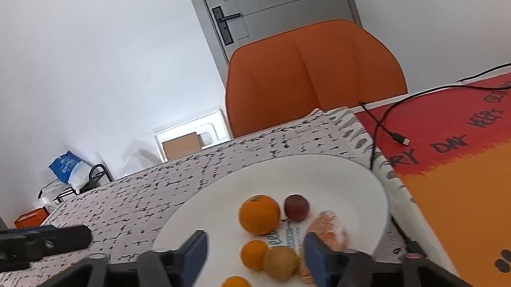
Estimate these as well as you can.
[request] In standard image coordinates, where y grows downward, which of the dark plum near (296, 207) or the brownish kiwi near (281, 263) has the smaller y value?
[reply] The dark plum
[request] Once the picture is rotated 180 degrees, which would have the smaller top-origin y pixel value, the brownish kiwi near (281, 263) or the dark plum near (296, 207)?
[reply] The brownish kiwi
